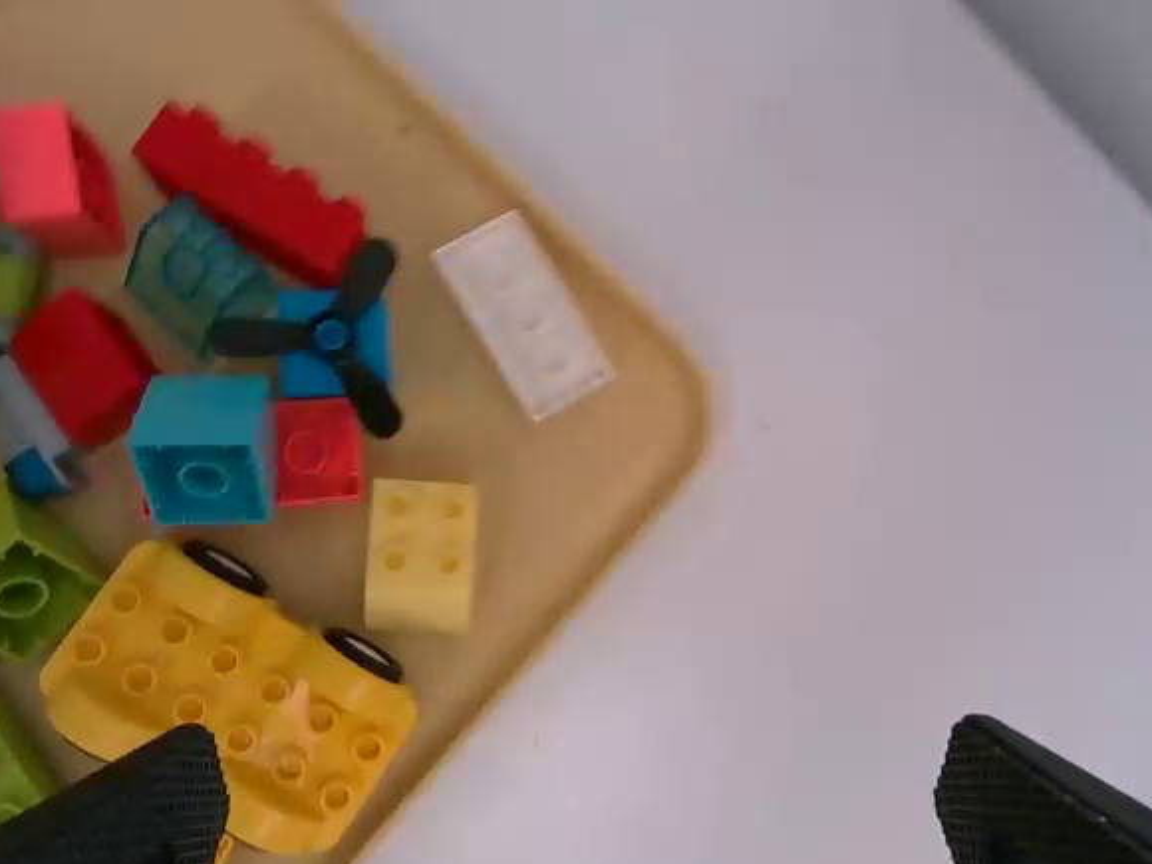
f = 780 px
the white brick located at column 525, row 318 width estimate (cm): 3.3
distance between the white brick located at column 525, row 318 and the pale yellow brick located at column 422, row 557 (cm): 8.4
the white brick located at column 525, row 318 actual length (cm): 6.4
